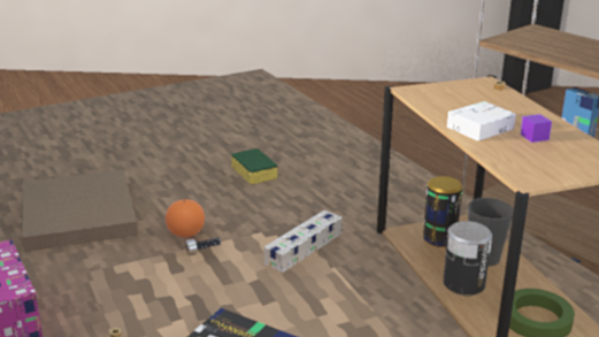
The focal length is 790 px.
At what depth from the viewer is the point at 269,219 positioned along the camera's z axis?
159.7 cm

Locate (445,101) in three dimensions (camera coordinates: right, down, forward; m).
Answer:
(0.254, -0.116, 1.359)

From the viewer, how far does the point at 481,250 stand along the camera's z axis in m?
1.305

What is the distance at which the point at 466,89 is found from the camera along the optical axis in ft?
4.651

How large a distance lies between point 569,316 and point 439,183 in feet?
1.119

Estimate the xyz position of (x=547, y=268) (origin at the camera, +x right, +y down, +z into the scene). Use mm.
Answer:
(457, 184, 1437)

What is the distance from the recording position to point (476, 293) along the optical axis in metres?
1.344

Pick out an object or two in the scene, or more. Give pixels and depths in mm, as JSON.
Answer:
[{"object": "box", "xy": [8, 298], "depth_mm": 1175}, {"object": "cup", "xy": [492, 224], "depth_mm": 1380}, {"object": "can", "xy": [467, 258], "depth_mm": 1310}, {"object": "bolt", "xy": [198, 245], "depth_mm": 1465}]

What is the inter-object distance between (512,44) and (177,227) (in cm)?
123.3

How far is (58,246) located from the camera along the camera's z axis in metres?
1.496

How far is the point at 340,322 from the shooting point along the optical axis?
1288mm

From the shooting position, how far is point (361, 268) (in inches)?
56.48

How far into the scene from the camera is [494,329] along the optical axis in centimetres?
126.4
